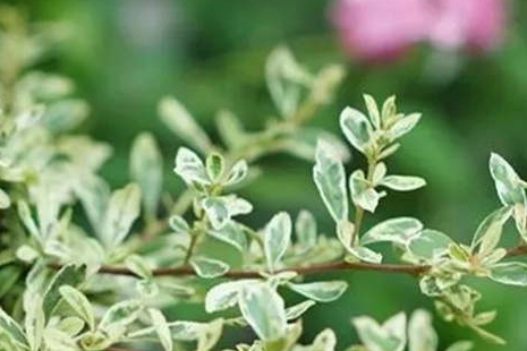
The flower cluster at pixel (x=421, y=9) — depth?
Options: 45.7 centimetres | 87.4 centimetres | 319.6 centimetres | 167.1 centimetres
Answer:
87.4 centimetres
